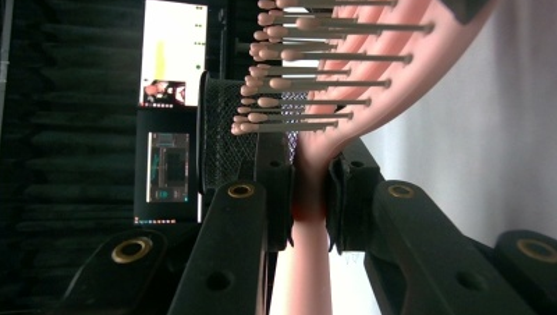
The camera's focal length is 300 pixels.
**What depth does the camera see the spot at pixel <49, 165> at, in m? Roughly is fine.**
1.93 meters

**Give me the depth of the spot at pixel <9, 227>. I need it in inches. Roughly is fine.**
73 inches

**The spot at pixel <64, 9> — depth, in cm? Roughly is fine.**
205 centimeters

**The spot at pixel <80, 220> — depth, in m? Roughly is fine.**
1.91 meters

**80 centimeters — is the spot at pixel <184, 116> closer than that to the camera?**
no

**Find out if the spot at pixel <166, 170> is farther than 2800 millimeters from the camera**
no

